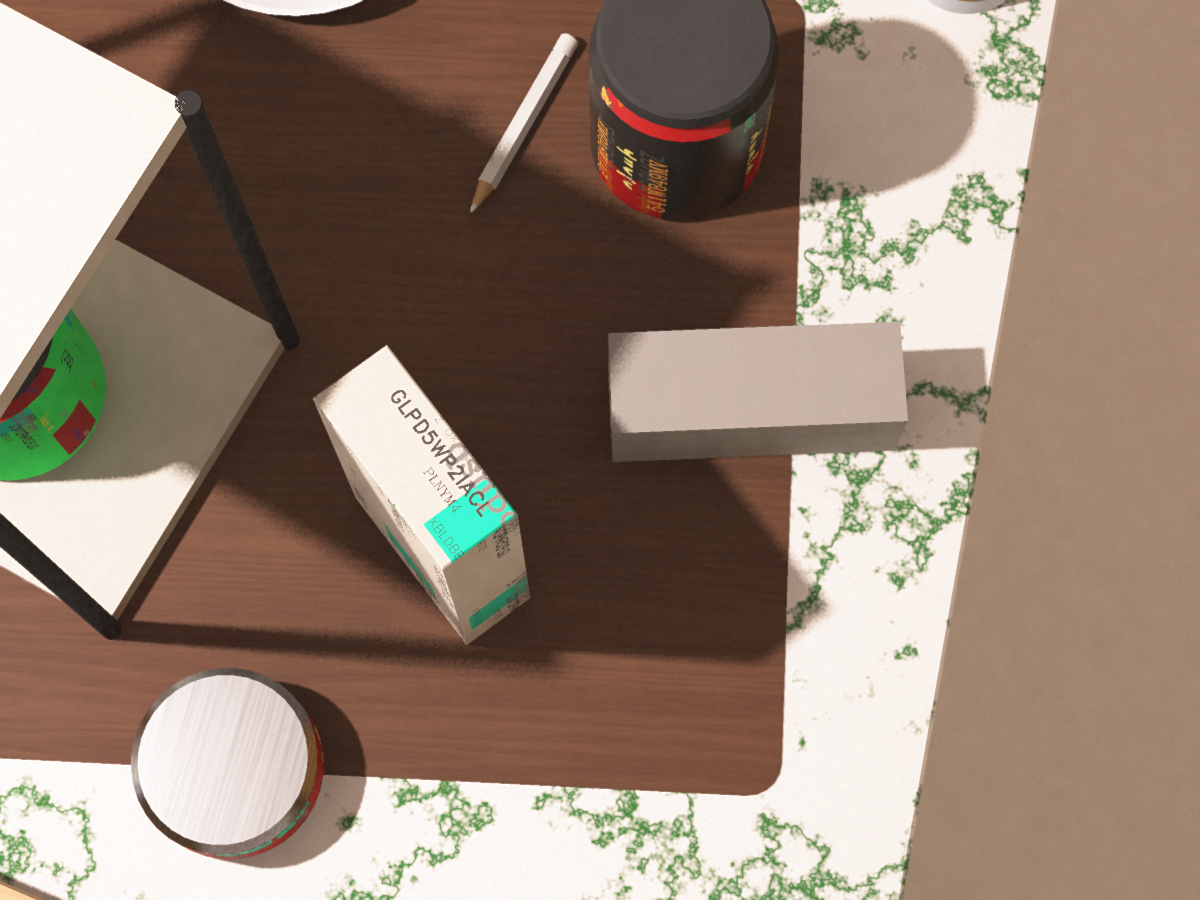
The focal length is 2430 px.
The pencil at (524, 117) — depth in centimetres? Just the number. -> 120.8
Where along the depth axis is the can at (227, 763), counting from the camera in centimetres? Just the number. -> 110.4
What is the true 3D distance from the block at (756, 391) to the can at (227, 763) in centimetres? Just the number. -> 29.5
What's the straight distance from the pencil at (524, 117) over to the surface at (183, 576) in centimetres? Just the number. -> 28.1
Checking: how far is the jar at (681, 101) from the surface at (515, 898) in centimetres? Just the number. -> 37.2
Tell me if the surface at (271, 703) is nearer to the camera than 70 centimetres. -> Nope
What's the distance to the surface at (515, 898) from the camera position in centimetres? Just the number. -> 112.4
